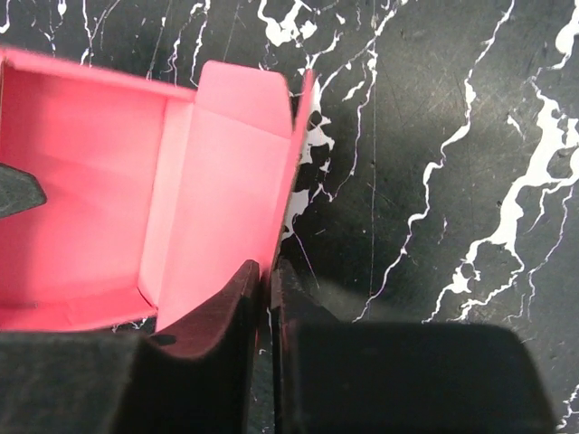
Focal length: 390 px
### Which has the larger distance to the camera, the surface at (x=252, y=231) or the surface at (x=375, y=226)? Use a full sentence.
Checking the surface at (x=252, y=231) against the surface at (x=375, y=226), the farther from the camera turns out to be the surface at (x=375, y=226).

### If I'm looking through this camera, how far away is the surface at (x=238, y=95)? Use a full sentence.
The scene depth at the surface at (x=238, y=95) is 6.6 inches.

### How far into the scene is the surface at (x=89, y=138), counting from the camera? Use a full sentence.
The surface at (x=89, y=138) sits 7.4 inches from the camera.

